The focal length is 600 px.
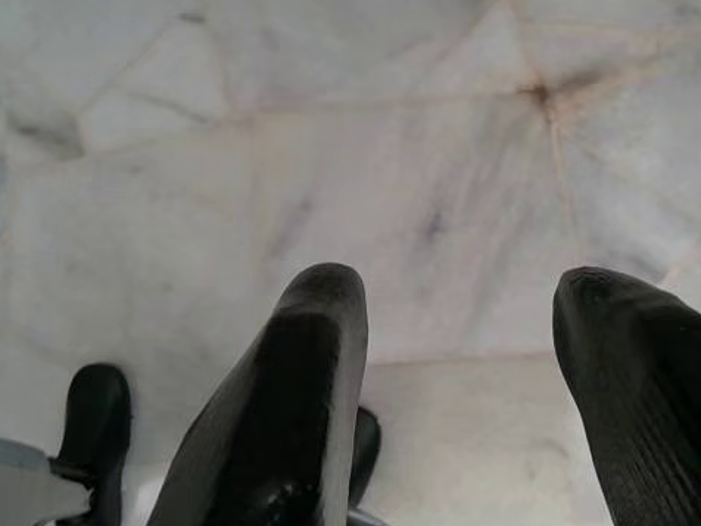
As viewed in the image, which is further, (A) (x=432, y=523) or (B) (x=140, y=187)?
(B) (x=140, y=187)

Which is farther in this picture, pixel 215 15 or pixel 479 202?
pixel 215 15

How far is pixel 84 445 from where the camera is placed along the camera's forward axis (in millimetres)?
643

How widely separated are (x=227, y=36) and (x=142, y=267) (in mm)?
319

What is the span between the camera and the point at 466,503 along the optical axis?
649mm

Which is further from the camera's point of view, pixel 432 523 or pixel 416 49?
pixel 416 49

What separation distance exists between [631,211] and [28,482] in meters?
0.66

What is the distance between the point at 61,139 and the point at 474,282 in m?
0.55

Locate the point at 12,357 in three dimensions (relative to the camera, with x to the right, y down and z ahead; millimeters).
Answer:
(-399, 111, 722)

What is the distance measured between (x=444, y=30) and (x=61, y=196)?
523 millimetres

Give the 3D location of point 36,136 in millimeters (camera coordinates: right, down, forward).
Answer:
(-404, -163, 774)

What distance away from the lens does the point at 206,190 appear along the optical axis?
2.407 feet

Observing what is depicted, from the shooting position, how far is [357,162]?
72.1 centimetres

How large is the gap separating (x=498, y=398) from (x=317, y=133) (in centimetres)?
37.9

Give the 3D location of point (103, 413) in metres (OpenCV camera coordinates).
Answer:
(-0.267, 0.162, 0.660)

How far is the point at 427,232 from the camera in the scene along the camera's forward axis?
27.55 inches

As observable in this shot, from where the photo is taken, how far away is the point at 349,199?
0.71m

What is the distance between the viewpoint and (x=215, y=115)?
2.462 ft

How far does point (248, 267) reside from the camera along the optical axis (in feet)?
2.34

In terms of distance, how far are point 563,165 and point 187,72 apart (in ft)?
1.60

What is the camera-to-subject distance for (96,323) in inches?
28.35
